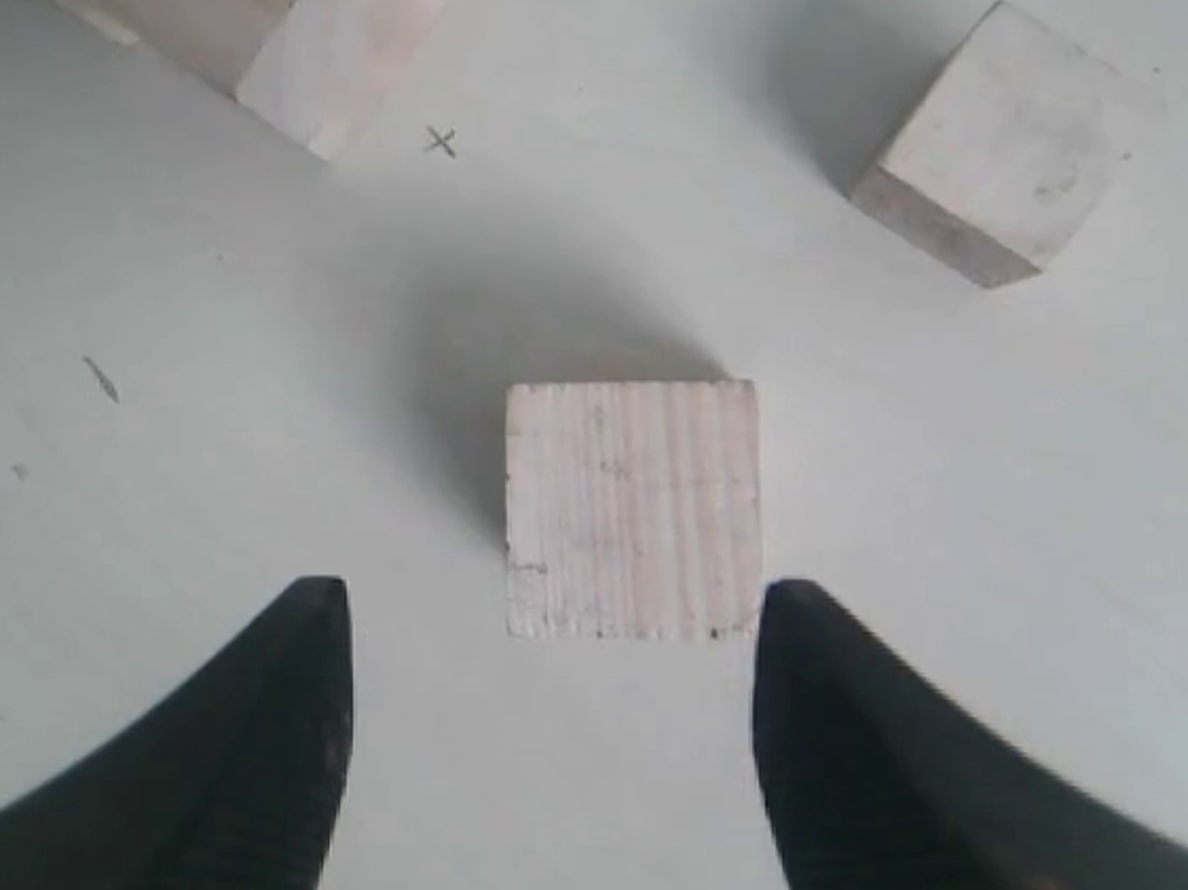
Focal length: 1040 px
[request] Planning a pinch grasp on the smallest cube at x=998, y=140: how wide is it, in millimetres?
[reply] 38
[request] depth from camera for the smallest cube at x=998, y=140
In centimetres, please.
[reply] 20.4
